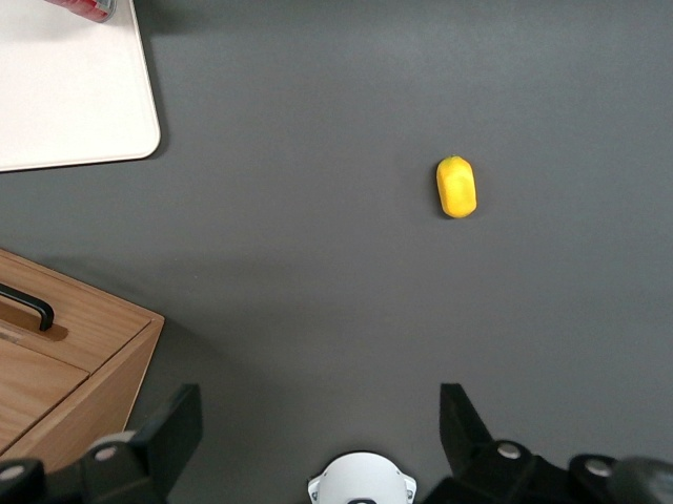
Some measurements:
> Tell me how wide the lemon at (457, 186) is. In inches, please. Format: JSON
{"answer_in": 2.0}
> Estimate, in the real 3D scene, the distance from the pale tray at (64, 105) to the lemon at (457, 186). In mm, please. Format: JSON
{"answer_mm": 526}
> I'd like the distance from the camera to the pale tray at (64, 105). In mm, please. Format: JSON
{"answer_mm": 530}
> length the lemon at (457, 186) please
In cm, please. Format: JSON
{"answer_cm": 8.2}
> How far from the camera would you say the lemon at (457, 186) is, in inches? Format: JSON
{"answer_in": 20.3}
